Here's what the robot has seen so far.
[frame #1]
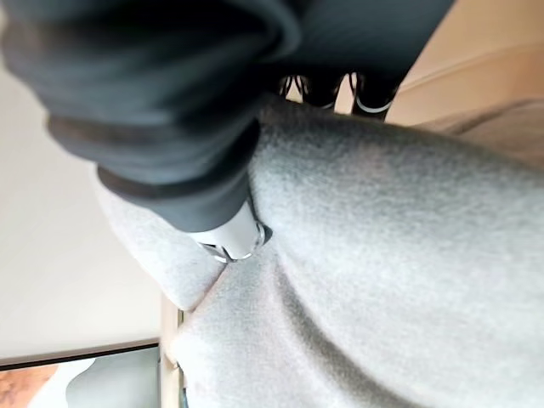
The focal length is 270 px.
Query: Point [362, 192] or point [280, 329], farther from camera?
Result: Point [280, 329].
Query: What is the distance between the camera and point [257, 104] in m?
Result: 0.068m.
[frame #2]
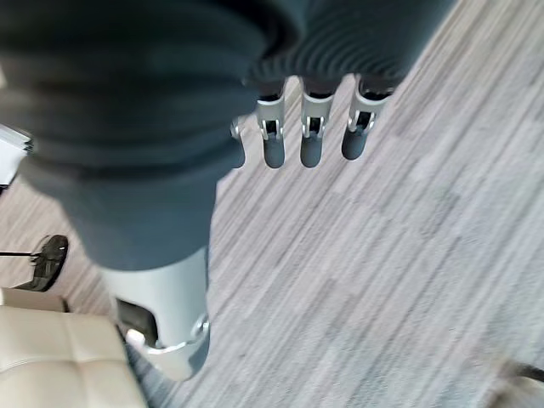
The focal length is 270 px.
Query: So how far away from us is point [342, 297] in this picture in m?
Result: 0.643m.
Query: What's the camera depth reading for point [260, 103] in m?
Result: 0.134m.
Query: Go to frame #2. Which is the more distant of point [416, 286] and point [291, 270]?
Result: Point [291, 270].
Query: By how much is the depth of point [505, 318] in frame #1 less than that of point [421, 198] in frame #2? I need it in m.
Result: 0.559m.
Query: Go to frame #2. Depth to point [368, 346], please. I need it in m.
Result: 0.579m.
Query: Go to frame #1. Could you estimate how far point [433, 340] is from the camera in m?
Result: 0.093m.
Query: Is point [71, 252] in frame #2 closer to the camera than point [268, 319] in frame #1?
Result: No.
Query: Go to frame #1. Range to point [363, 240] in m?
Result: 0.087m.
